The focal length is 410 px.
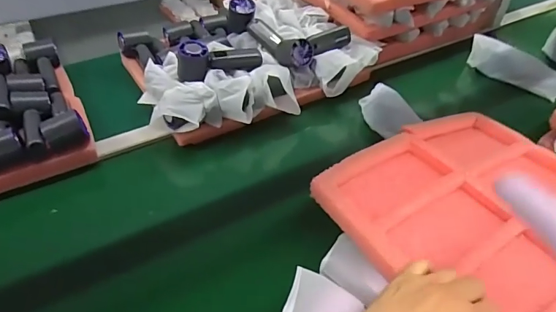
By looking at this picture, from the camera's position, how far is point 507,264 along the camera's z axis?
414 millimetres

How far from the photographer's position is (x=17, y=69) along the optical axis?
0.813 meters

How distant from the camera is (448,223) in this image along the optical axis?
454 mm

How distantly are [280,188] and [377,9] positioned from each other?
17.13 inches

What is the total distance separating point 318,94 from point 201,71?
22.5cm

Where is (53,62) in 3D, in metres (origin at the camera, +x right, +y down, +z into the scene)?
(-0.457, -0.191, 0.828)

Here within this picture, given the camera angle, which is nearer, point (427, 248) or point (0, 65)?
point (427, 248)

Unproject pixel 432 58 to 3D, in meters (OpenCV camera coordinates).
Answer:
(0.411, -0.259, 1.101)

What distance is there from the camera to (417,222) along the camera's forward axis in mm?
457

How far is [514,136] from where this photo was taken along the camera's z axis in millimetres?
612

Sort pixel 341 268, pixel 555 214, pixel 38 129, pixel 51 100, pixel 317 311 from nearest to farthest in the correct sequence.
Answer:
pixel 555 214 < pixel 317 311 < pixel 341 268 < pixel 38 129 < pixel 51 100

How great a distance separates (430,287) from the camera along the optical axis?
36.3cm

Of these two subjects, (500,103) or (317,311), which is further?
(500,103)

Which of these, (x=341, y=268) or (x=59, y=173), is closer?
(x=341, y=268)

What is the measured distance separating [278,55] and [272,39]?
55 millimetres

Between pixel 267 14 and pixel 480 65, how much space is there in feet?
1.593

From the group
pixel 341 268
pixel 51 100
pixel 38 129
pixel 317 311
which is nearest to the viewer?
pixel 317 311

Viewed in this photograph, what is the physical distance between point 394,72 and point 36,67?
0.844 meters

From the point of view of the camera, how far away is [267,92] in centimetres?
73.1

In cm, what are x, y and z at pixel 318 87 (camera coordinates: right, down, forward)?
(8.1, -13.6, 81.8)

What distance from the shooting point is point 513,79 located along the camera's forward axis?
86.9 cm

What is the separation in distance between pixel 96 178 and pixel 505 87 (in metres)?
0.853

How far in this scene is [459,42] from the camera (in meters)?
1.049
